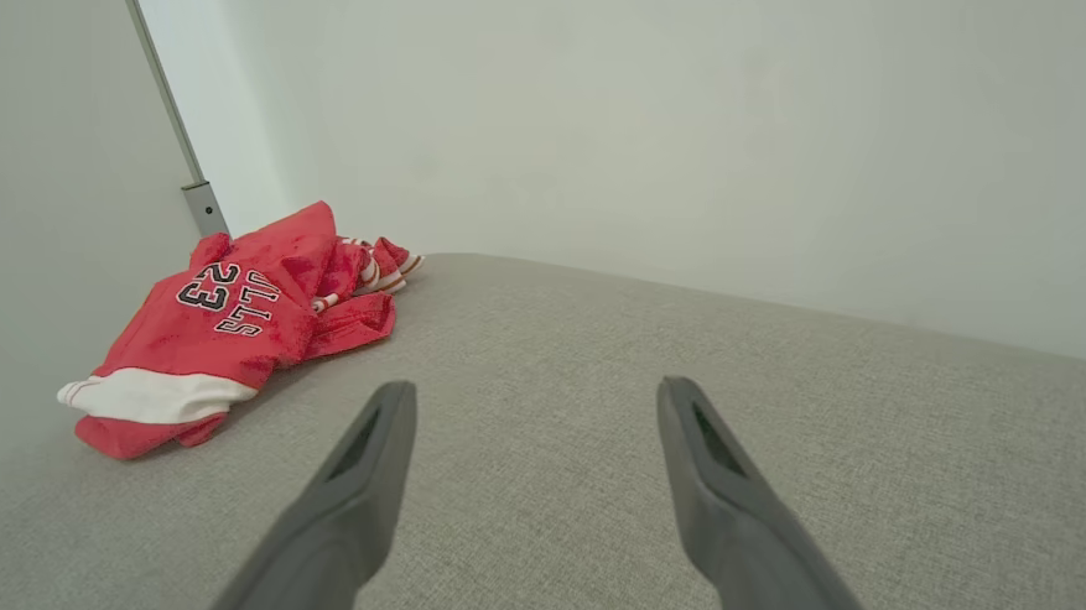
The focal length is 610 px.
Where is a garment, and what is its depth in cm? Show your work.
Pixel: (278, 301)
Endpoints: (83, 410), (369, 244)
Apparent size = sqrt((369 - 83)^2 + (410 - 244)^2) = 331 px
Physical size: about 20.8 cm
Distance from the camera = focal length * physical size / apparent size = 610 * 20.8 / 331 = 38.3 cm
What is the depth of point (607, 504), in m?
0.247
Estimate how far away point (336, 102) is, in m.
0.880
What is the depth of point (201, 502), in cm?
30.4
